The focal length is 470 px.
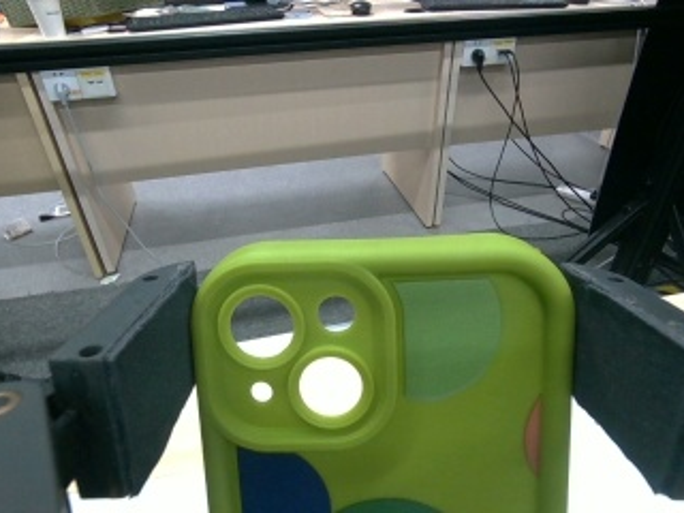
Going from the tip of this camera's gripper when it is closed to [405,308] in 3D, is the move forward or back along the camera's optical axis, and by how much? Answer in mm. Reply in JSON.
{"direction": "back", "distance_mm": 26}

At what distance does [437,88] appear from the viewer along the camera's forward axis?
4.873 ft

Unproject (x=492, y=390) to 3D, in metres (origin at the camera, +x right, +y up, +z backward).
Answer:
(0.029, -0.026, -0.089)

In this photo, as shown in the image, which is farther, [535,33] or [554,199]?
[554,199]

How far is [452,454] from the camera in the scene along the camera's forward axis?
0.091 m

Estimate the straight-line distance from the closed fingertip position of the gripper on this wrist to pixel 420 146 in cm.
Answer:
156.3

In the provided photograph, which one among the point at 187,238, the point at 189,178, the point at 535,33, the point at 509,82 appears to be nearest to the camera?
the point at 535,33

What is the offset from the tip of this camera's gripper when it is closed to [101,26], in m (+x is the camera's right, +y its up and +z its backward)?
(-0.633, 0.604, -1.075)

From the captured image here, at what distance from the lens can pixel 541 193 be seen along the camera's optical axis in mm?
1931

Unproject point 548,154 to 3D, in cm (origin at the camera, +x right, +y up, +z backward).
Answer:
(99.3, 48.9, -223.7)

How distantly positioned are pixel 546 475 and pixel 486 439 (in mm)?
14

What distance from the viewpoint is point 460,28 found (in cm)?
101.7

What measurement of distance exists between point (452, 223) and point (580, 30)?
814mm

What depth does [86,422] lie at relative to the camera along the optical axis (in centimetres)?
6.5

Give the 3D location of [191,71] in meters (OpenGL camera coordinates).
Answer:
(-0.430, 0.528, -1.316)

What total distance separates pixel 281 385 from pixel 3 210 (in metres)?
2.455

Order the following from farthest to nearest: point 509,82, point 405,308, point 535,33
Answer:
point 509,82
point 535,33
point 405,308

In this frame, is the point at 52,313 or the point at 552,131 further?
the point at 552,131

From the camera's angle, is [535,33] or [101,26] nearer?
[535,33]

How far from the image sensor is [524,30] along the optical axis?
1.048 metres

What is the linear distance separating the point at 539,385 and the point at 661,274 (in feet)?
5.232

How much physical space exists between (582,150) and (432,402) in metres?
2.534

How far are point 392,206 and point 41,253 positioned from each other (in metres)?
1.380

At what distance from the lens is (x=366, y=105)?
1.484 m

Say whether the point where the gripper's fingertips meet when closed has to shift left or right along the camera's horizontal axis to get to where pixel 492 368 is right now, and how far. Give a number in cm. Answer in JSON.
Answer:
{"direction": "right", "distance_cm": 2.1}

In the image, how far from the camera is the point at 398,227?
1792mm

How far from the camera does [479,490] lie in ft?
0.301
